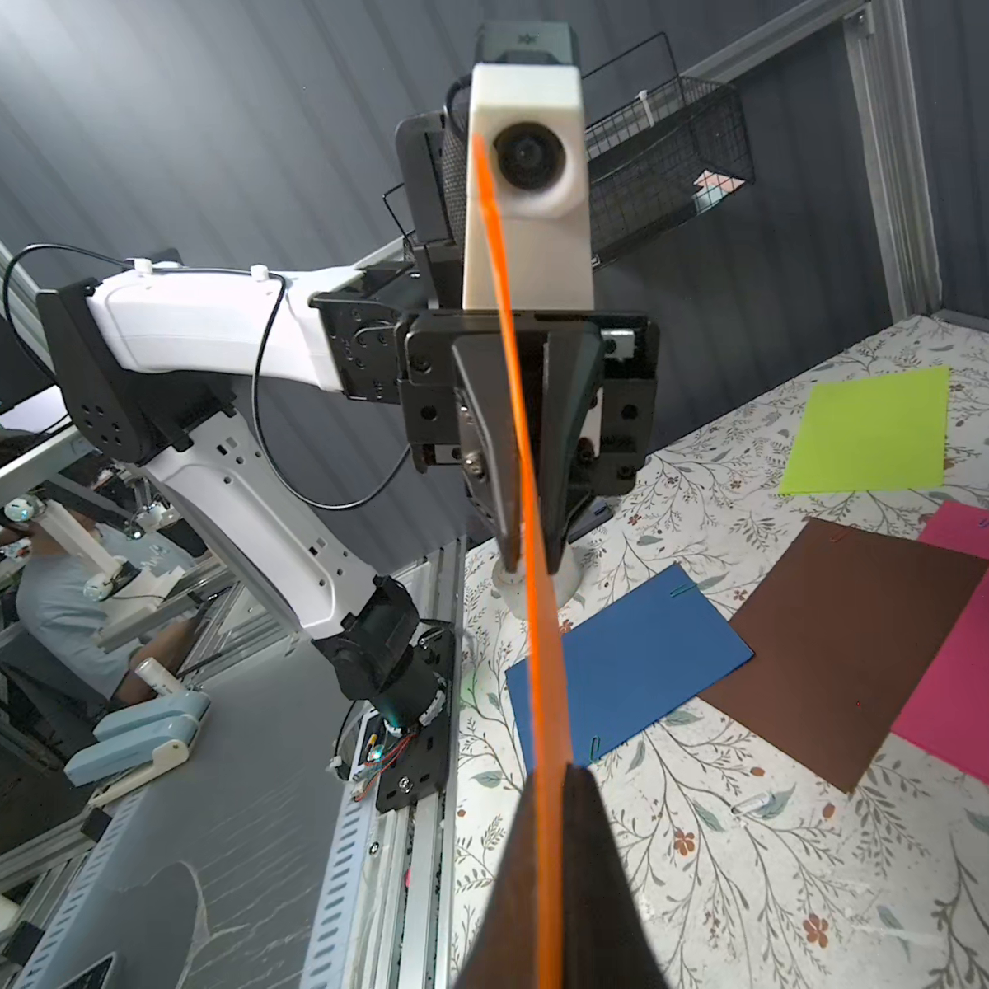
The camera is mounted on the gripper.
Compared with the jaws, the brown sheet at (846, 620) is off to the right.
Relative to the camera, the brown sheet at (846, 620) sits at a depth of 439 mm.
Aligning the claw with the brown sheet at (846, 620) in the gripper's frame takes 220 mm right and 197 mm down.
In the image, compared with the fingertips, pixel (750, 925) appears lower.
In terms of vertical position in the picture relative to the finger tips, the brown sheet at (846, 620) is further up.
